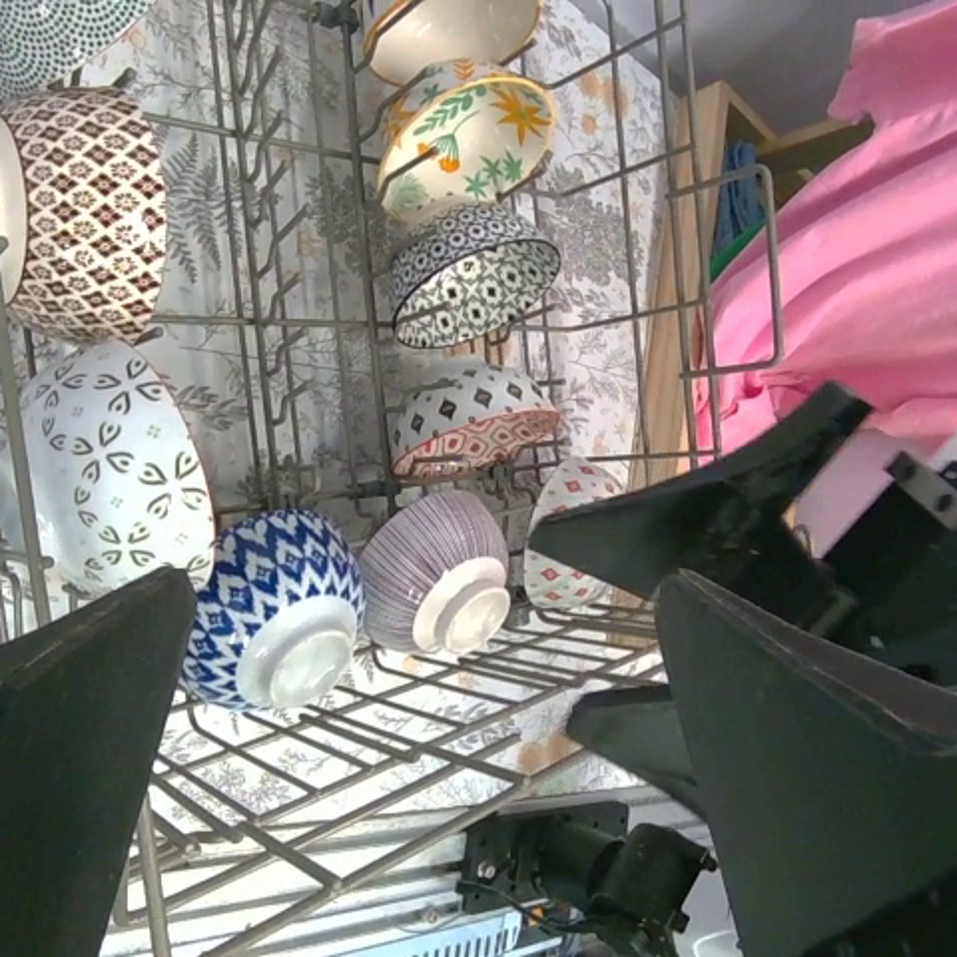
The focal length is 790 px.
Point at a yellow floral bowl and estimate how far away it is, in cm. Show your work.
Location: (473, 120)
Endpoints: (383, 157), (553, 105)
Span in the image = √((553 - 383)² + (157 - 105)²) = 178 px
Actual span ≈ 11.2 cm
Depth = focal length · actual span / span in the image = 790 · 11.2 / 178 = 49.7 cm
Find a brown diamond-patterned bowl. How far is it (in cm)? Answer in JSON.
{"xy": [74, 164], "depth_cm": 29.6}
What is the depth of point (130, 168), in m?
0.30
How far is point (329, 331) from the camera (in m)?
0.53
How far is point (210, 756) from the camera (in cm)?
47.1
